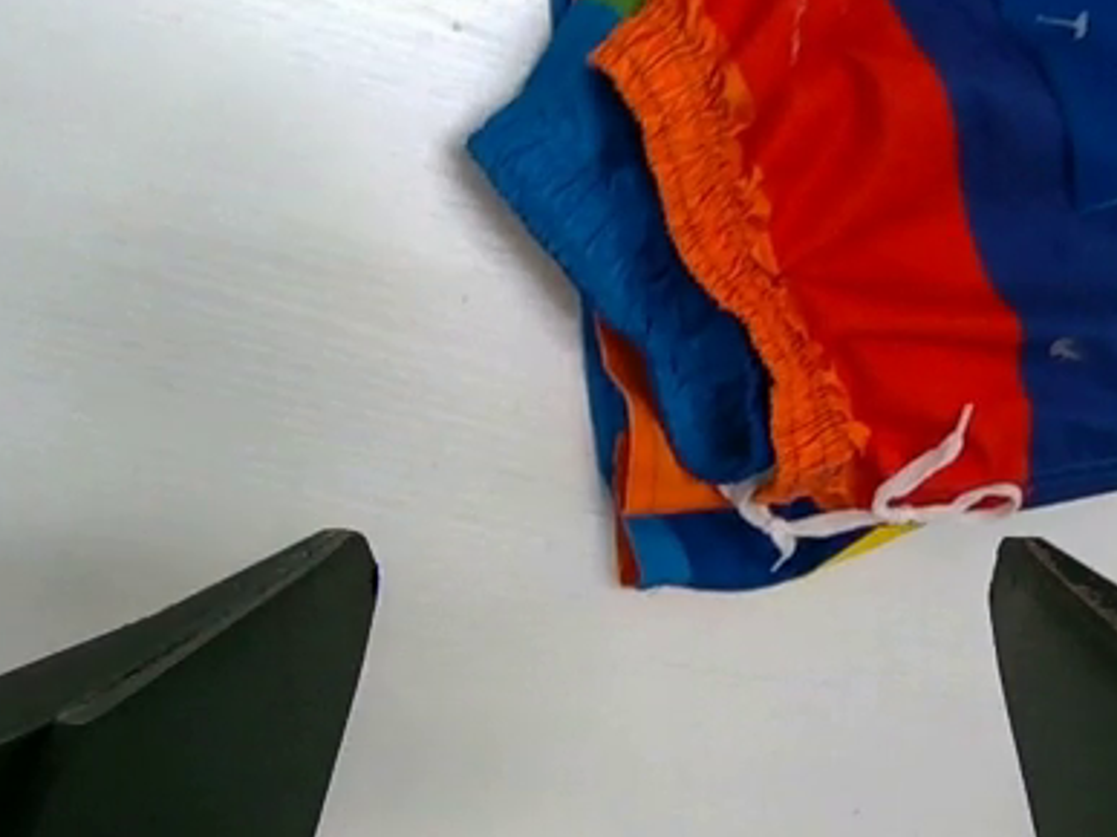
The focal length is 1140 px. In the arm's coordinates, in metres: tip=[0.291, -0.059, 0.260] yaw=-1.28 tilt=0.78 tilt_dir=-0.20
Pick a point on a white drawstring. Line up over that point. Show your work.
White drawstring: pixel (890, 509)
Going straight down, the gripper lands at: (388, 338)
Error right in the picture ~ 0.153 m
Error up in the picture ~ -0.059 m
Picture right, in the arm's axes = (cos(yaw), sin(yaw)) = (cos(-1.28), sin(-1.28)) = (0.287, -0.958)
Picture up, in the arm's axes = (-sin(yaw), cos(yaw)) = (0.958, 0.287)
Move = error right * picture right + error up * picture up = 0.153 * (0.287, -0.958) + (-0.059) * (0.958, 0.287) = (-0.013, -0.164) m
Goal = tip + move = (0.291, -0.059) + (-0.013, -0.164) = (0.278, -0.223) m
Distance to move = sqrt((-0.013)**2 + (-0.164)**2) = 0.165 m
Lined up to begin with (within 0.02 m)? 0.165 >= 0.02, so no
